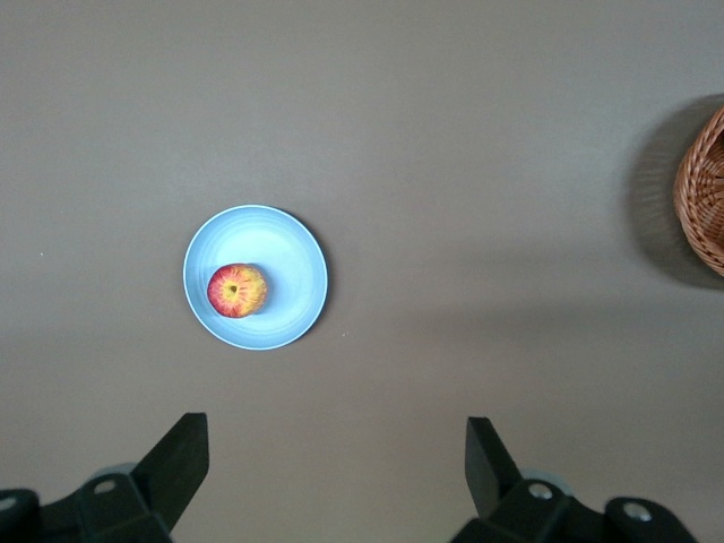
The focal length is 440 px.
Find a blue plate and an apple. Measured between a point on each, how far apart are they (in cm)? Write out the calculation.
Blue plate: pixel (263, 236), depth: about 60.6 cm
Apple: pixel (238, 289), depth: about 56.2 cm
Gap in the image plane: about 7.4 cm
Depth gap = 60.6 - 56.2 = 4.4 cm
Total distance = sqrt(gap in the image plane^2 + depth gap^2) = sqrt(7.4^2 + 4.4^2) = 8.6 cm
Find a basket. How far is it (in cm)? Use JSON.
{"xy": [699, 178], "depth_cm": 53.0}
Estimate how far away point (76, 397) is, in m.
0.662
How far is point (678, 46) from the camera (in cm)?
54.6
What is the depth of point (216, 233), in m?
0.603
